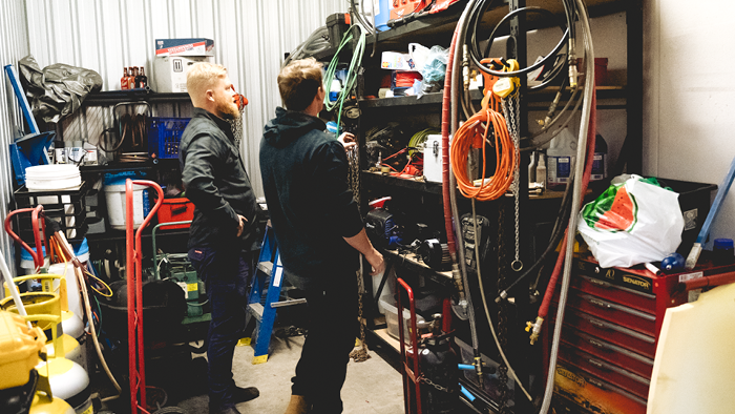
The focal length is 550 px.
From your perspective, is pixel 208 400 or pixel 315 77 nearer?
pixel 315 77

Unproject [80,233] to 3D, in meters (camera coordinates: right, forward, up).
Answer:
(-1.96, 3.79, -0.18)

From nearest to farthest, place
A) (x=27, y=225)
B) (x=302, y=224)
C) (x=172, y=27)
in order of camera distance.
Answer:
(x=302, y=224) < (x=27, y=225) < (x=172, y=27)

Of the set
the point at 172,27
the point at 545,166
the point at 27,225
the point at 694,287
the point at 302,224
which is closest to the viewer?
the point at 694,287

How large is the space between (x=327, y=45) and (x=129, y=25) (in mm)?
1785

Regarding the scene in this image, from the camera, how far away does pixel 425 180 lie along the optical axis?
10.3 feet

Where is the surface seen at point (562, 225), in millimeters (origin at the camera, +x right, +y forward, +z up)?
(858, 2443, -81)

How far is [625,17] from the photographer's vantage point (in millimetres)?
2938

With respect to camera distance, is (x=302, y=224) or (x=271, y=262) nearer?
(x=302, y=224)

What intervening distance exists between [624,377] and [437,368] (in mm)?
793

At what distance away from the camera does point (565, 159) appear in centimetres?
280

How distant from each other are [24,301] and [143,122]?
2635mm

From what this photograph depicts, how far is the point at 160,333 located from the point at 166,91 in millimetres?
2295

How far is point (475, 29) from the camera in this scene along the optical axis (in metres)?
2.52

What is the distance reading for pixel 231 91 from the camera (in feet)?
10.6

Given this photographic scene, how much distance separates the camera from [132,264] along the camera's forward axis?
2684 mm

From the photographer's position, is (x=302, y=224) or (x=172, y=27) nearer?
(x=302, y=224)

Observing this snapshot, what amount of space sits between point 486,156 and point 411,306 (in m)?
0.86

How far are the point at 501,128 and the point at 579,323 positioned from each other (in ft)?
3.08

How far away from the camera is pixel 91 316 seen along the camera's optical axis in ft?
10.5

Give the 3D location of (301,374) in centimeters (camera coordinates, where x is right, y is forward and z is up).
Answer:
(-32, 271, -82)

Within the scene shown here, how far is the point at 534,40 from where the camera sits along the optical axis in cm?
345

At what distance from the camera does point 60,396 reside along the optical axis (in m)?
2.32
